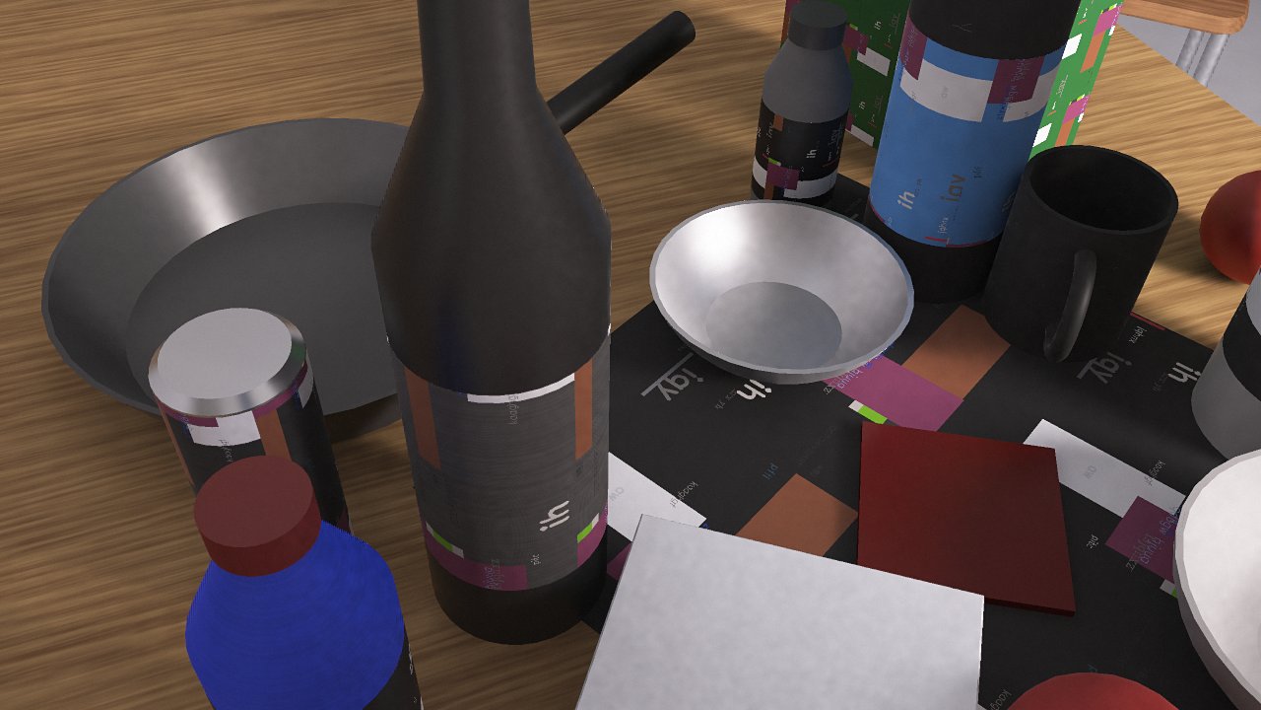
the bottle seen at (804, 109) ↔ the mug seen at (1077, 251) distance (inches) = 6
depth reading for the bowl seen at (780, 290) (inches) = 24
the surface at (499, 400)-the bottle seen at (804, 109) closer to camera = surface at (499, 400)
sensor-to-mug seen at (1077, 251) distance (inches) = 21
the surface at (655, 371) depth value (inches) = 22
